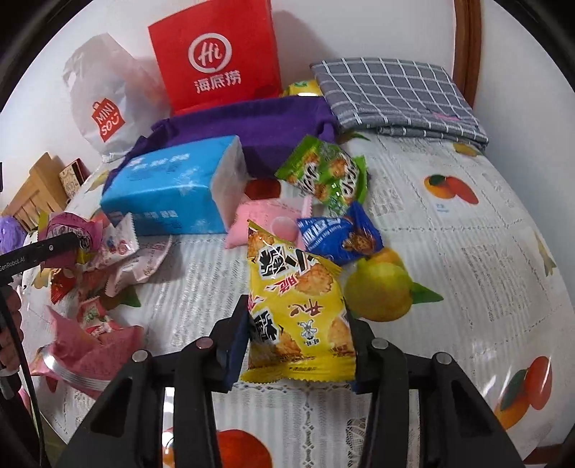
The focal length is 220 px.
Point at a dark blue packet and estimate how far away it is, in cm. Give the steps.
Location: (344, 239)
Endpoints: (335, 217), (349, 261)
Size in the image = sqrt((349 - 335)**2 + (261 - 217)**2) = 46 px
Real size ~ 3.5 cm
Depth = focal length * real size / size in the image = 220 * 3.5 / 46 = 16.7 cm
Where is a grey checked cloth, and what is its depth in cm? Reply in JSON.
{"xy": [400, 98], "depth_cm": 31.1}
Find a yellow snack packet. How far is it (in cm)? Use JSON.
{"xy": [300, 335], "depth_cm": 8.2}
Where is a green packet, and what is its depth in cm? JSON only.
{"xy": [318, 168], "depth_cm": 17.9}
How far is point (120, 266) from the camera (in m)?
0.154
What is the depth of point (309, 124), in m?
0.310
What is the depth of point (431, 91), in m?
0.314
